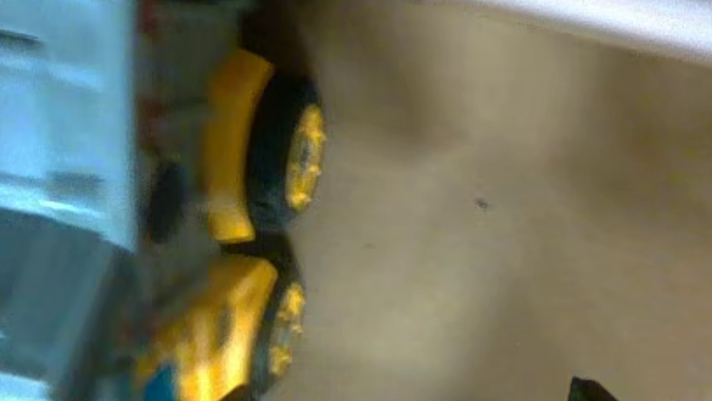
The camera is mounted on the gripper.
| point-to-point distance the surface at (112, 211)–the surface at (149, 363) | 2.8 centimetres |
| viewer distance to the surface at (112, 211) | 8.1 centimetres |
| the surface at (674, 226) observed depth | 12.8 centimetres |
| dist the surface at (446, 14) to the surface at (455, 79) | 1.4 centimetres |
| the surface at (455, 79) depth from viewpoint | 13.0 centimetres |
| measured depth of the surface at (446, 14) | 12.6 centimetres |
| distance between the surface at (453, 95) and the surface at (674, 226) | 6.1 centimetres |
| further back: the surface at (453, 95) or the surface at (149, 363) | The surface at (453, 95) |
